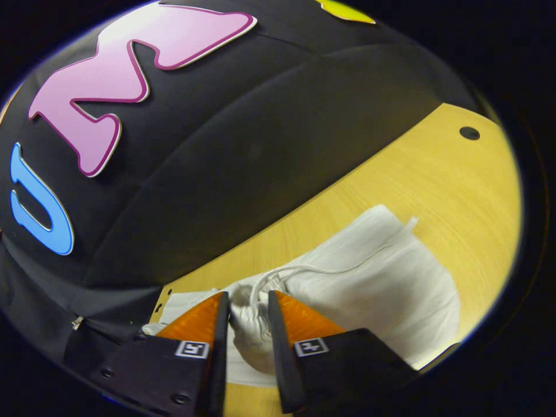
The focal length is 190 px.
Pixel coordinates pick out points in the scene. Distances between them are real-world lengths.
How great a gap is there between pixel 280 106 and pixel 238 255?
35.8 centimetres

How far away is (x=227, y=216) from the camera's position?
32.2 cm

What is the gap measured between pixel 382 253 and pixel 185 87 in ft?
1.097

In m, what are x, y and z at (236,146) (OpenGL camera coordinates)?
(-0.057, 0.101, -0.244)

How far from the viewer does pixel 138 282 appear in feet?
1.281

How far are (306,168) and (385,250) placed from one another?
0.632ft

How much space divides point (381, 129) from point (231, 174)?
31.4cm

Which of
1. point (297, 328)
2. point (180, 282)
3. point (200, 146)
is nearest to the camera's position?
point (297, 328)

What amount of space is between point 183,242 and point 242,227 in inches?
5.05

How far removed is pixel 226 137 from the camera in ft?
0.761

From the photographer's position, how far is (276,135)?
25.2cm

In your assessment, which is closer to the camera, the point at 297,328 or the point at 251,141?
the point at 297,328

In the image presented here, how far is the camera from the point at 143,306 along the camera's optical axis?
0.448 metres

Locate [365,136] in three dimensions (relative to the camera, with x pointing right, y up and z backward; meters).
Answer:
(0.173, 0.152, -0.301)

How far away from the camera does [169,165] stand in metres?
0.229

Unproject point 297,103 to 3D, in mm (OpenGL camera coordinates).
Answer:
(36, 171, -228)

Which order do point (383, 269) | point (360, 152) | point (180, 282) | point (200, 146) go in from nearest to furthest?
point (383, 269)
point (200, 146)
point (360, 152)
point (180, 282)

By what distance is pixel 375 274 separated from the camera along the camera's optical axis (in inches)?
6.84

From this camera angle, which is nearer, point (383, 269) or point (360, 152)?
point (383, 269)

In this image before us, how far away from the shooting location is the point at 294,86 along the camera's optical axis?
210 millimetres

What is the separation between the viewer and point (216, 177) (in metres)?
0.266

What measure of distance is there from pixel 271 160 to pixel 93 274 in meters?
0.626
